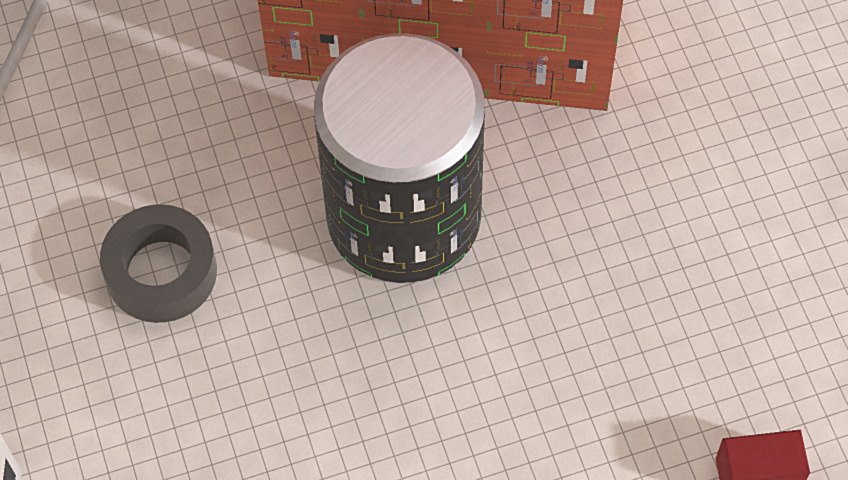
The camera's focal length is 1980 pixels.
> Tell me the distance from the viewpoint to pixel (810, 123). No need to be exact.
972 mm
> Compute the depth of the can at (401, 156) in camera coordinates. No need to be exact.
840 mm
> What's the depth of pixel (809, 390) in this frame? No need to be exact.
909 mm
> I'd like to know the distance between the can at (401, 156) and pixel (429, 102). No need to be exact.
29 mm
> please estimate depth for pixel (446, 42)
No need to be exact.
937 mm
